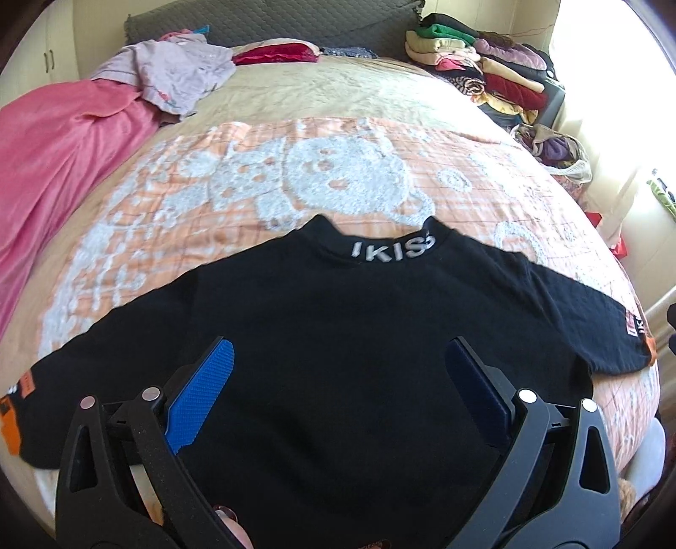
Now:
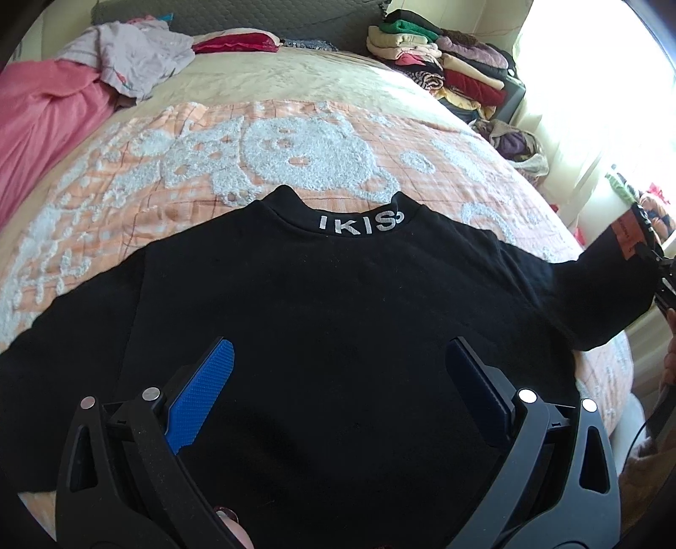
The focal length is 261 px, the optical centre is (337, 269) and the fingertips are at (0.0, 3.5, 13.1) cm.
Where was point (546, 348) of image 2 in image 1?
[564, 372]
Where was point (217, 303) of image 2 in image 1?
[259, 321]
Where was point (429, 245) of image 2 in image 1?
[457, 270]
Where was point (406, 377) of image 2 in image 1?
[421, 392]
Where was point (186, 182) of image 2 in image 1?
[232, 206]
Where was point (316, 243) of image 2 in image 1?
[349, 269]
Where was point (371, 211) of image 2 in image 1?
[403, 237]
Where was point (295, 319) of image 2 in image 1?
[326, 337]
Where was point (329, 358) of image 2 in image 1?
[353, 371]
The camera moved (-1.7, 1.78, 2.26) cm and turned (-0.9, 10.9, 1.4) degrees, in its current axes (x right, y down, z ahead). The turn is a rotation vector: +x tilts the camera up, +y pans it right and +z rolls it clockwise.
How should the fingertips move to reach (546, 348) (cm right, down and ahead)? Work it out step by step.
Match in image 1: (564, 372)
Lens distortion: too large to triangulate
Depth by eye ≈ 19.6 cm
Right of the camera ≈ 21.6 cm
Down from the camera ≈ 8.2 cm
Offset = (right, down, depth) − fingertips = (21.6, 8.2, 19.6) − (0.0, 3.5, 13.1) = (21.6, 4.7, 6.5) cm
Is that point where the fingertips would close? no
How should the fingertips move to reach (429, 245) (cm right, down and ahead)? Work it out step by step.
Match in image 1: (457, 270)
Lens distortion: too large to triangulate
Depth by eye ≈ 24.4 cm
Right of the camera ≈ 9.0 cm
Down from the camera ≈ -2.3 cm
Offset = (right, down, depth) − fingertips = (9.0, -2.3, 24.4) − (0.0, 3.5, 13.1) = (9.0, -5.8, 11.3) cm
Is that point where the fingertips would close? no
